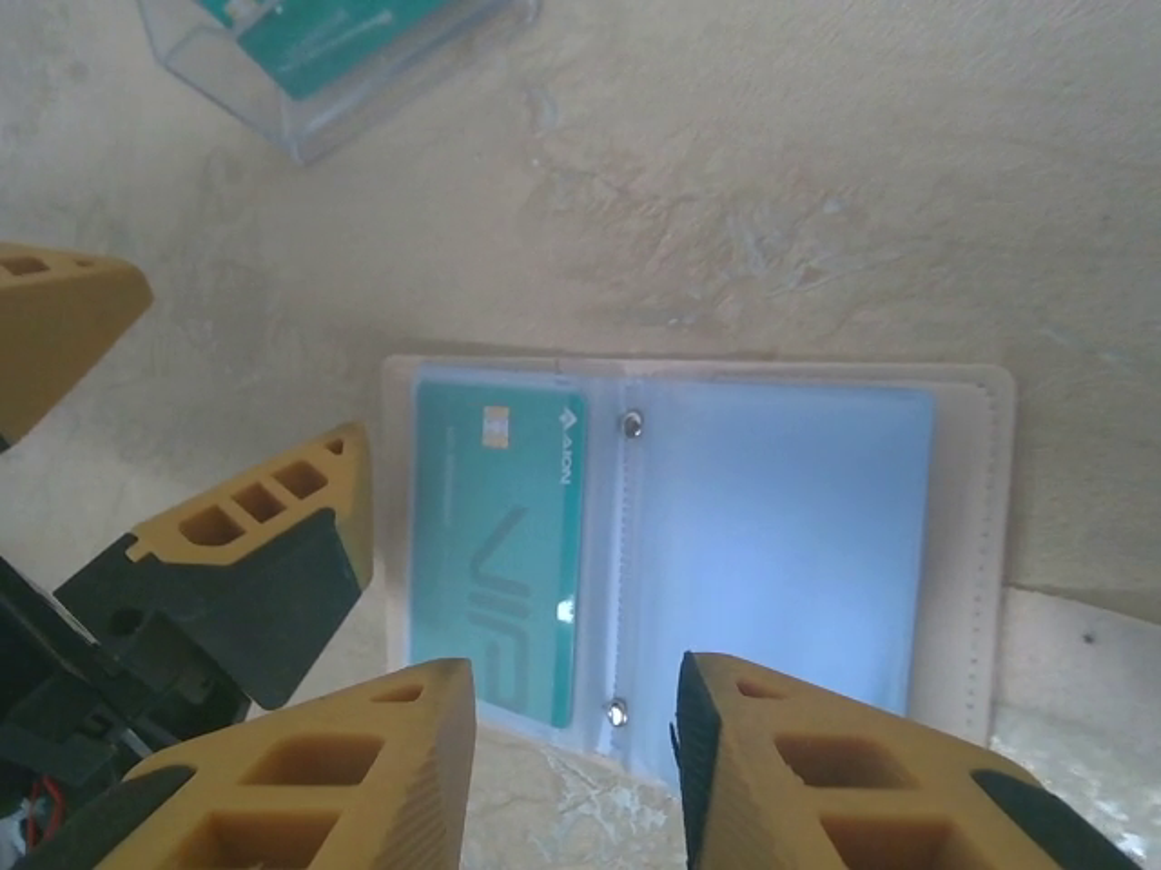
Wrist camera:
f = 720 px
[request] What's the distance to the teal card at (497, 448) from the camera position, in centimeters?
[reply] About 18.9 cm
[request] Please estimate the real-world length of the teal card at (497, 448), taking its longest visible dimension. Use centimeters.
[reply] About 8.9 cm
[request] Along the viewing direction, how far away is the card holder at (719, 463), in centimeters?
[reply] About 15.9 cm
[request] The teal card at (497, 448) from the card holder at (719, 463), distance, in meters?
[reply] About 0.060 m
